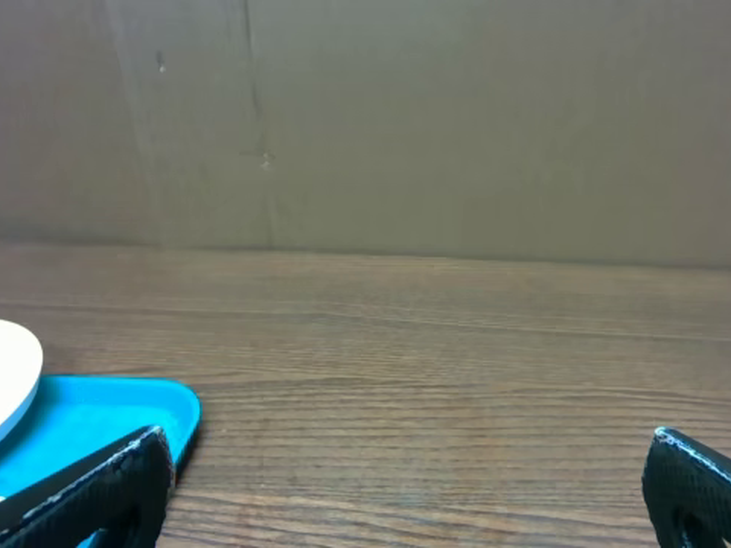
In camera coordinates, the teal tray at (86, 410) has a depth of 355 mm.
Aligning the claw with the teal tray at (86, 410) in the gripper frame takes 233 mm to the left and 168 mm down.
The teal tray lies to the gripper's left.
